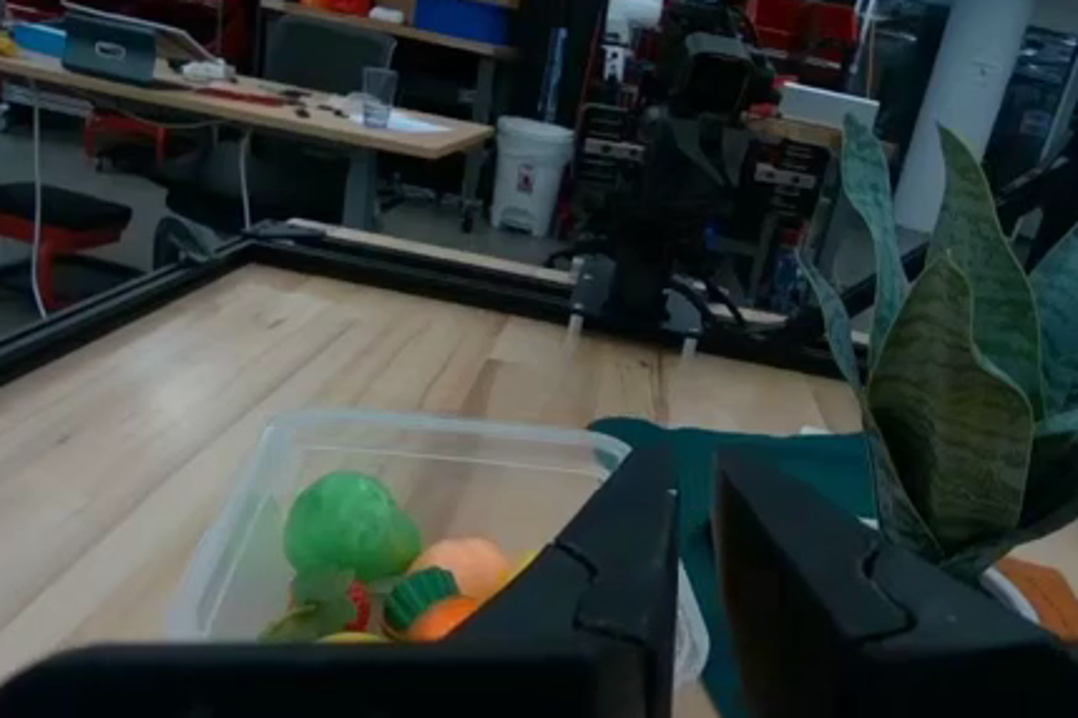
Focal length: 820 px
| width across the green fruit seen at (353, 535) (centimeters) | 5.4 |
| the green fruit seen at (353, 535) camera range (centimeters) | 33.7 |
